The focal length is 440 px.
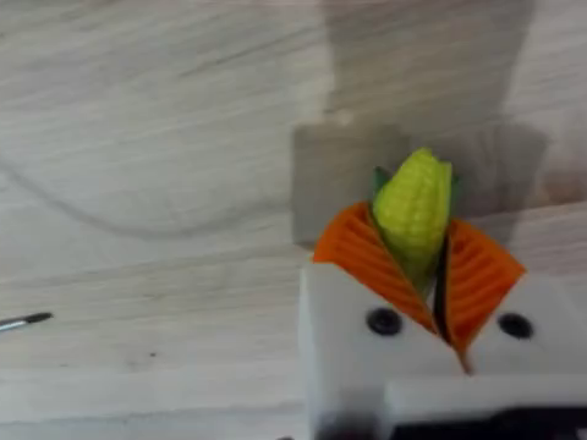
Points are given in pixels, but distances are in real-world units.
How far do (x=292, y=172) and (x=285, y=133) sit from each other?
0.063 feet

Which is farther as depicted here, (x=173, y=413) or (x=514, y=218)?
(x=173, y=413)

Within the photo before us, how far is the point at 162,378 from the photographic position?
289 mm

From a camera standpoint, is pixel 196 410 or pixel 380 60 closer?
pixel 380 60

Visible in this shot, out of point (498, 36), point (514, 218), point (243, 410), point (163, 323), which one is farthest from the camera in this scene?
point (243, 410)

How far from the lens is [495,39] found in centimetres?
17.4

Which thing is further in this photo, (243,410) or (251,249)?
(243,410)

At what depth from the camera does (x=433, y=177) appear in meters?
0.184

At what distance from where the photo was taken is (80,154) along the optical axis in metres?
0.213

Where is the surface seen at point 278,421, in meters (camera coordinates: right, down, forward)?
(-0.010, 0.136, 0.300)

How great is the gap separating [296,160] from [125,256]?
11.0 cm

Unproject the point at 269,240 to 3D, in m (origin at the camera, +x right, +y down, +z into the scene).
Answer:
(-0.012, 0.010, 0.230)

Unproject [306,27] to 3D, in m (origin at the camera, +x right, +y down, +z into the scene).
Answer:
(0.005, -0.076, 0.177)

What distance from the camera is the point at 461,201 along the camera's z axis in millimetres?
211

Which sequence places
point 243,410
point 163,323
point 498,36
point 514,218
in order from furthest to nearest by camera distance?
point 243,410 → point 163,323 → point 514,218 → point 498,36

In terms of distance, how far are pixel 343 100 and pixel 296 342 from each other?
14.5 centimetres

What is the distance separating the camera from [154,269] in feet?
0.803

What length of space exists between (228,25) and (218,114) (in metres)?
0.037

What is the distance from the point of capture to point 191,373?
284 mm

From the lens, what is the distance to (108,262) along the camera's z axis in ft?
0.803

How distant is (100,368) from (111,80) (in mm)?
190

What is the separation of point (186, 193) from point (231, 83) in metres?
0.060

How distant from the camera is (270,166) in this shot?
20.9cm
